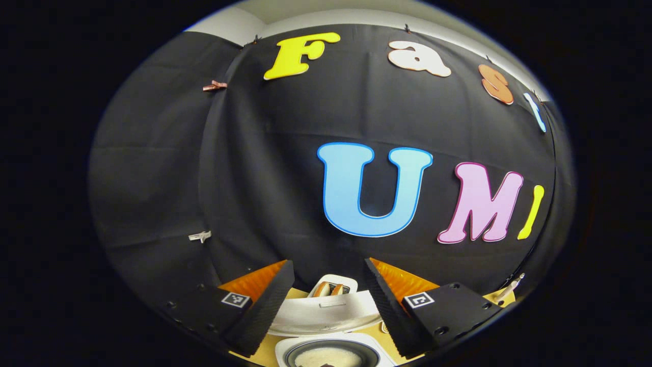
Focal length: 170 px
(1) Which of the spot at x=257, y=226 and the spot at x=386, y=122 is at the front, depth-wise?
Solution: spot at x=386, y=122
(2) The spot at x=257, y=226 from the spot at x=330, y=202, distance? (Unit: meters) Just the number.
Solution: 0.309
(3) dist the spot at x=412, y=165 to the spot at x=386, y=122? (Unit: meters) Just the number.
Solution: 0.158
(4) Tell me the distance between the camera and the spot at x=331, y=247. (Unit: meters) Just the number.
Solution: 0.515
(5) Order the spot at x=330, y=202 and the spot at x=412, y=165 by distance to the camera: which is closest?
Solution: spot at x=412, y=165
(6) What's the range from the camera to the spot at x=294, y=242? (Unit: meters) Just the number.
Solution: 0.545
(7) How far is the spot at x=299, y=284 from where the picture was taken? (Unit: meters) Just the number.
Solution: 0.571
